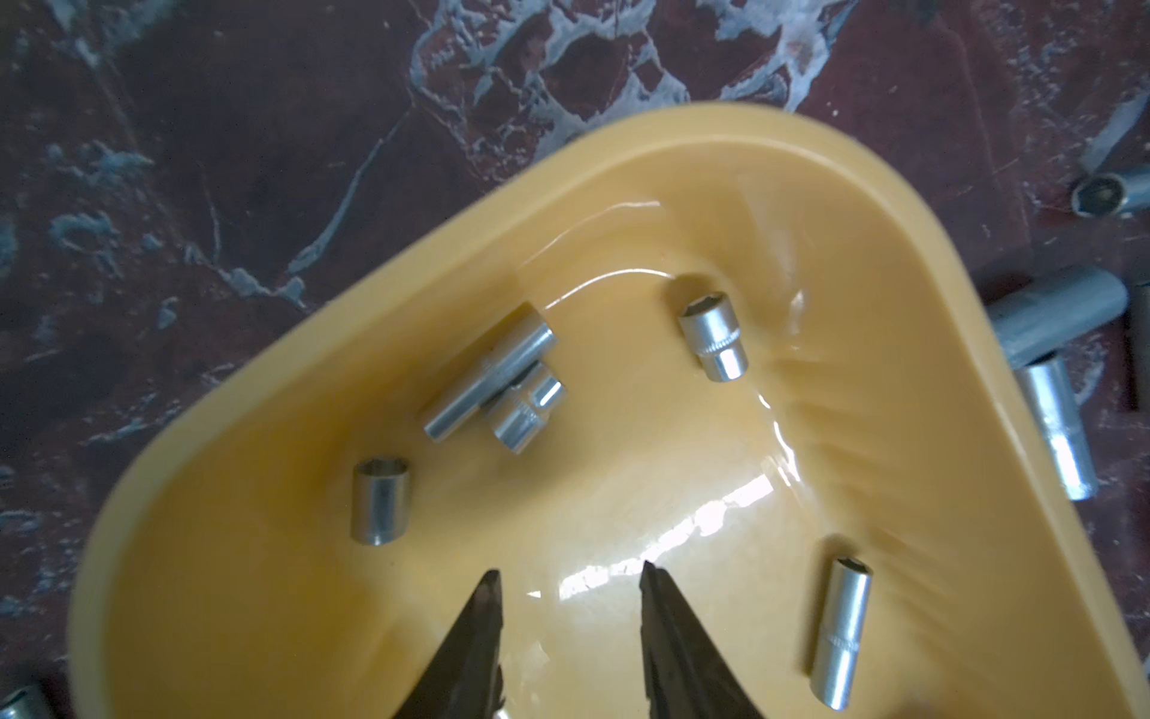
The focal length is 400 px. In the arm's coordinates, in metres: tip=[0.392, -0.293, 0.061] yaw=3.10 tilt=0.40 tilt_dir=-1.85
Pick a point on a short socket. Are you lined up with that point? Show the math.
Short socket: pixel (708, 320)
Where the gripper would land: (563, 512)
Offset right in the picture: about 0.042 m
Offset up in the picture: about 0.059 m
Picture right, in the arm's axes = (cos(yaw), sin(yaw)) = (cos(3.10), sin(3.10)) = (-0.999, 0.042)
Picture up, in the arm's axes = (-sin(yaw), cos(yaw)) = (-0.042, -0.999)
Move = offset right * picture right + offset up * picture up = 0.042 * (-0.999, 0.042) + 0.059 * (-0.042, -0.999) = (-0.044, -0.057) m
Goal = tip + move = (0.392, -0.293) + (-0.044, -0.057) = (0.348, -0.350) m
Length of the move = sqrt((-0.044)^2 + (-0.057)^2) = 0.072 m
Lined up (within 0.02 m)? 0.072 >= 0.02, so no
